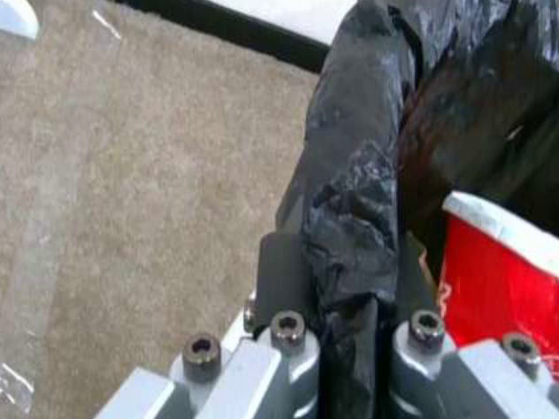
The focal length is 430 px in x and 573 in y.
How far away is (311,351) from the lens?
0.319 ft

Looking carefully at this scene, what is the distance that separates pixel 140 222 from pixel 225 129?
7.59 inches

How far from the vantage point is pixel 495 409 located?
2.84 inches

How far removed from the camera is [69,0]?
714 mm

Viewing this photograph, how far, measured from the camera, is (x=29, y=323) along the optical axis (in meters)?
0.485

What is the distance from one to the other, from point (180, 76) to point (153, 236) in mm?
240

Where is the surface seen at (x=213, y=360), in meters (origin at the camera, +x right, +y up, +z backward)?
(-0.014, -0.024, -0.092)

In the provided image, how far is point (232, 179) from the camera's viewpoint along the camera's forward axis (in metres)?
0.667

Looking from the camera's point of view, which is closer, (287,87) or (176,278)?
(176,278)

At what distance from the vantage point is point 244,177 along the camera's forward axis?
0.677 m

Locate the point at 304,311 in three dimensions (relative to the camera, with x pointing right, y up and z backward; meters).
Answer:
(0.006, -0.019, -0.106)

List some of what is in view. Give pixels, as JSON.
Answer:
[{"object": "folded black bag", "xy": [361, 201]}]

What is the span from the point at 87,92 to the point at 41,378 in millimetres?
324

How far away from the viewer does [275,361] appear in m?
0.086

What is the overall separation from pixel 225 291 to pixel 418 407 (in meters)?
0.503

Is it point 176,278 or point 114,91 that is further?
point 114,91

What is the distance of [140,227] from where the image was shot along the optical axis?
58.1 centimetres

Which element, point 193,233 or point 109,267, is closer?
point 109,267
